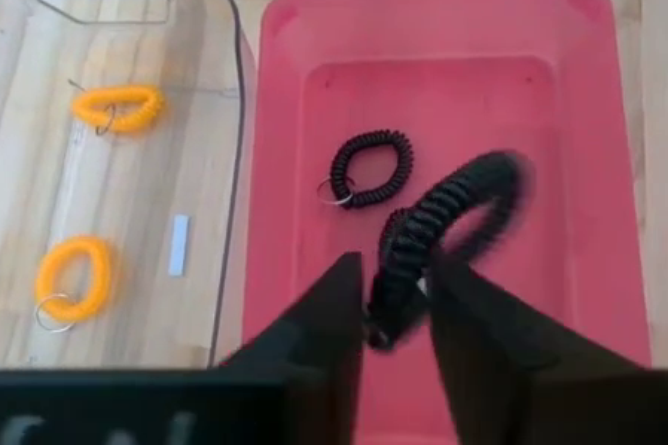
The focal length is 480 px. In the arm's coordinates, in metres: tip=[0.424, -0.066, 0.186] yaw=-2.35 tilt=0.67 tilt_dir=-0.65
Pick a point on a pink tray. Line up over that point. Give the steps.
Pink tray: pixel (588, 145)
Going straight down, the gripper lands at: (398, 277)
Offset right in the picture ≈ 0.108 m
Offset up in the picture ≈ 0.094 m
Picture right, in the arm's axes = (cos(yaw), sin(yaw)) = (cos(-2.35), sin(-2.35)) = (-0.703, -0.711)
Picture up, in the arm's axes = (-sin(yaw), cos(yaw)) = (0.711, -0.703)
Move = offset right × picture right + offset up × picture up = 0.108 × (-0.703, -0.711) + 0.094 × (0.711, -0.703) = (-0.009, -0.143) m
Target = tip + move = (0.424, -0.066) + (-0.009, -0.143) = (0.415, -0.209) m
Distance to move = √((-0.009)² + (-0.143)²) = 0.143 m
Lined up before moving (within 0.02 m)? 0.143 ≥ 0.02, so no
